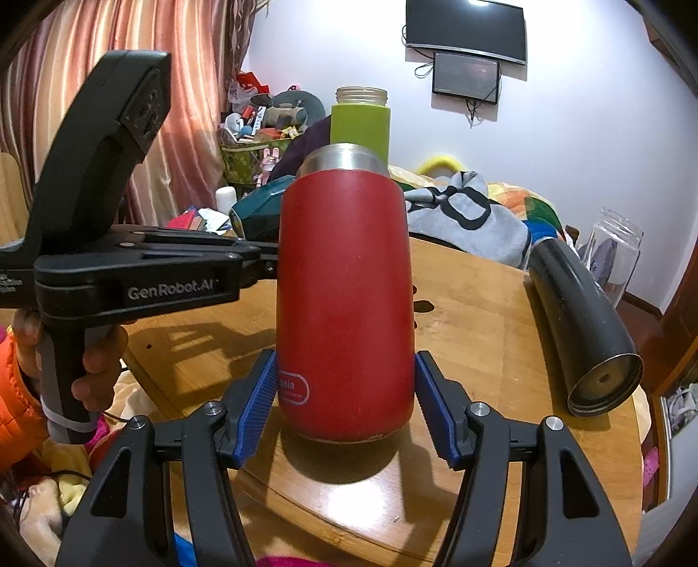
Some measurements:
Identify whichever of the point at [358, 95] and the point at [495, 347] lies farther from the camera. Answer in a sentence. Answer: Of the point at [358, 95] and the point at [495, 347], the more remote from the camera is the point at [358, 95].
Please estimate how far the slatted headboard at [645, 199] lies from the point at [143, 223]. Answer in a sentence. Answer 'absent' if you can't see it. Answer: absent
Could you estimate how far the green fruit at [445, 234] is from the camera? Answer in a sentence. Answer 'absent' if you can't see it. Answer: absent
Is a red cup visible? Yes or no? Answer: Yes
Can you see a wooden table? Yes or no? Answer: Yes
